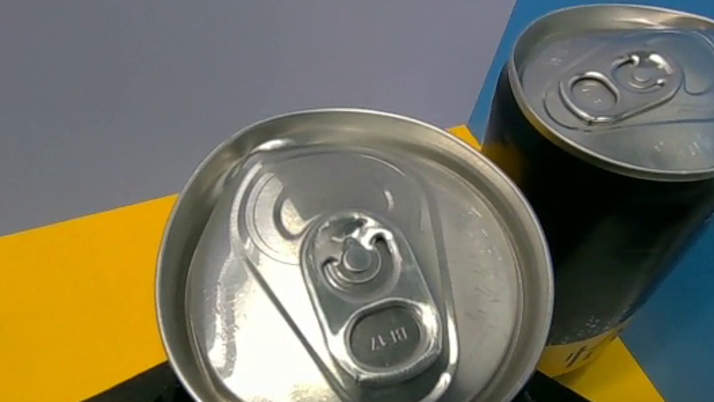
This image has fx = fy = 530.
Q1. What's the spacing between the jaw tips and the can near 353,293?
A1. ~5.9 centimeters

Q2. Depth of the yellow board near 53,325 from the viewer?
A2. ~20.3 centimeters

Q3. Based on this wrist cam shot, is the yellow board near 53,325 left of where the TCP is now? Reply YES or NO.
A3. YES

